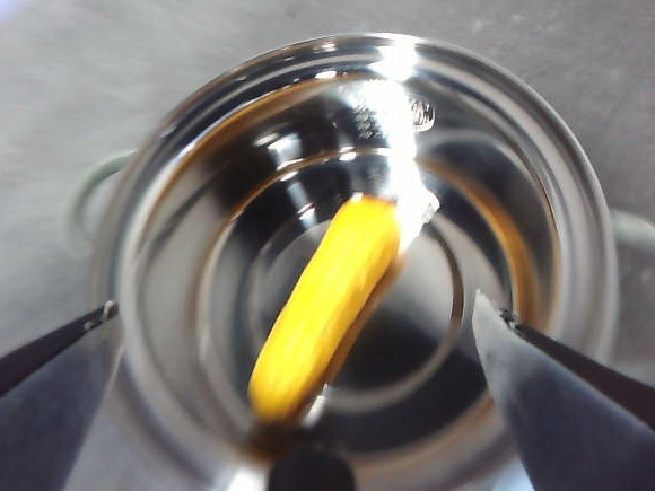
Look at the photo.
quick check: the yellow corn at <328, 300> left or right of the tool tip right
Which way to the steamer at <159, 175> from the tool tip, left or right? left
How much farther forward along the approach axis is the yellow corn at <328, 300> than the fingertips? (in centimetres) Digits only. 11.3
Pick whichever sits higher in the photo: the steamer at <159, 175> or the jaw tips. the steamer at <159, 175>
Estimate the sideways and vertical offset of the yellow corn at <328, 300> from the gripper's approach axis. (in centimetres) right by 1.3, then down by 6.2
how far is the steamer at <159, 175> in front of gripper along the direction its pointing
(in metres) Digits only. 0.166
